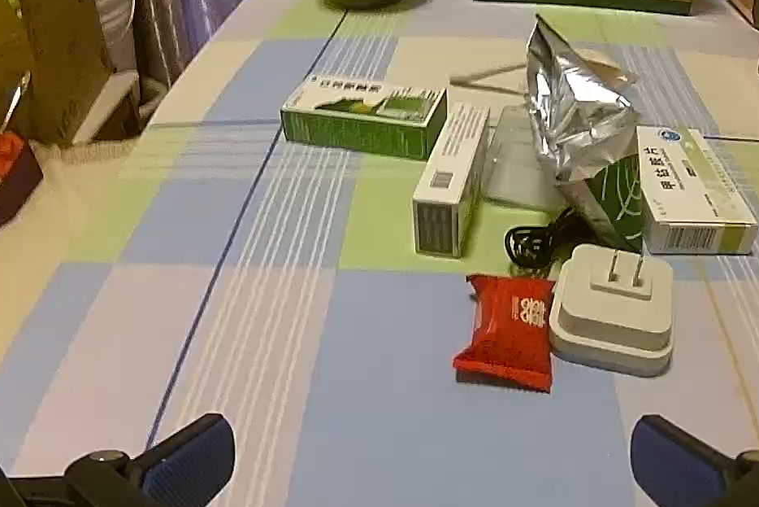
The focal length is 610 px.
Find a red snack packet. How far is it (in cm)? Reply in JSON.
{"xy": [507, 331], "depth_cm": 28.5}
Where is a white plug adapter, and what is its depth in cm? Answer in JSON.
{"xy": [614, 317], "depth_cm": 27.7}
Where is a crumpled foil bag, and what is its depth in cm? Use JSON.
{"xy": [580, 114], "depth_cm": 35.1}
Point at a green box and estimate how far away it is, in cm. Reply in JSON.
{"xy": [365, 118], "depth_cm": 41.8}
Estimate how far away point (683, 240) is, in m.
0.344
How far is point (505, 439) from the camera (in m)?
0.262
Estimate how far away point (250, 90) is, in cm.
50.8
